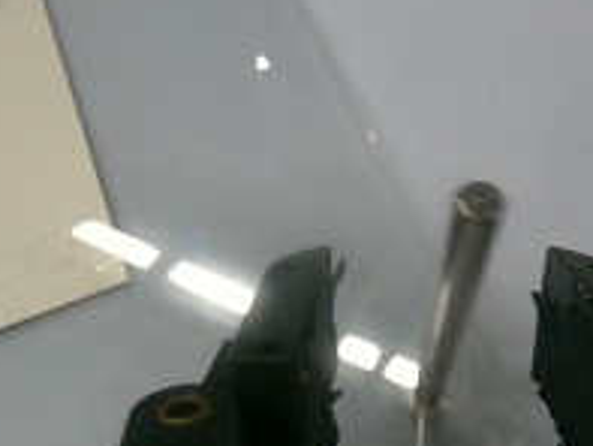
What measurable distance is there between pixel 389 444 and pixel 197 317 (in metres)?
0.052

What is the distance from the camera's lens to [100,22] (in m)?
0.216

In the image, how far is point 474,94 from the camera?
18.3 cm

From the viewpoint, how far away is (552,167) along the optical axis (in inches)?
6.51

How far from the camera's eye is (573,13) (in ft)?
0.655

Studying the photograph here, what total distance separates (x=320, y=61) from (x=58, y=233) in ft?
0.286

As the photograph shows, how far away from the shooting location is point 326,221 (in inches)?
6.39

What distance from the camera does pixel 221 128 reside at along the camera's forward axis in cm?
18.4

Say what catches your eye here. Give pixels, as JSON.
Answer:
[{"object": "thin metal pin", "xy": [456, 299]}]

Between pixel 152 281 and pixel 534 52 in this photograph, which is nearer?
pixel 152 281

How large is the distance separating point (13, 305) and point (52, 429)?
3.3 cm

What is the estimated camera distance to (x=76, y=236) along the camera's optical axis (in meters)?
0.167

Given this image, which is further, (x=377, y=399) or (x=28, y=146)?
(x=28, y=146)

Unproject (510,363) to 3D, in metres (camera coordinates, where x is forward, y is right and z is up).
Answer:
(0.135, 0.046, -0.030)

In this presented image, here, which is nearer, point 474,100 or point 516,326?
point 516,326

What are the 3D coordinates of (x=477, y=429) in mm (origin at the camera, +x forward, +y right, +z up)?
(128, 37, -42)

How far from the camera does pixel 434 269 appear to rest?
0.496 feet
